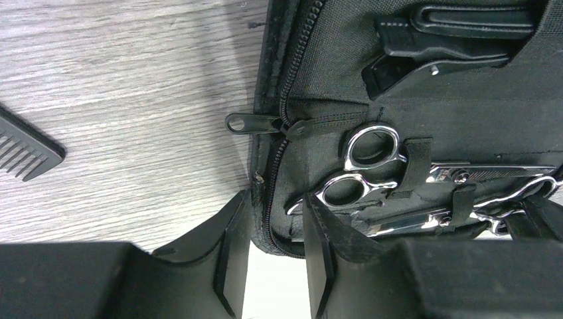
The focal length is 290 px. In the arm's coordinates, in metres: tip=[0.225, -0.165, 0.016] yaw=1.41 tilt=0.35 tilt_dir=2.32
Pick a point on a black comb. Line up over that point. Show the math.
Black comb: at (26, 149)
Where the gripper would land: (275, 195)
Offset right in the image: about -0.100 m
Offset up in the image: about 0.040 m
Image right, in the arm's axes = (cos(yaw), sin(yaw)) = (cos(1.41), sin(1.41)) = (0.160, 0.987)
Image up, in the arm's axes = (-sin(yaw), cos(yaw)) = (-0.987, 0.160)
Move = offset right * image right + offset up * image up = -0.100 * (0.160, 0.987) + 0.040 * (-0.987, 0.160) = (-0.055, -0.092) m
New position = tip + move = (0.225, -0.165) + (-0.055, -0.092) = (0.170, -0.257) m
Distance to move = sqrt((-0.055)^2 + (-0.092)^2) = 0.107 m
Lined up before moving (within 0.02 m)? 0.107 >= 0.02, so no
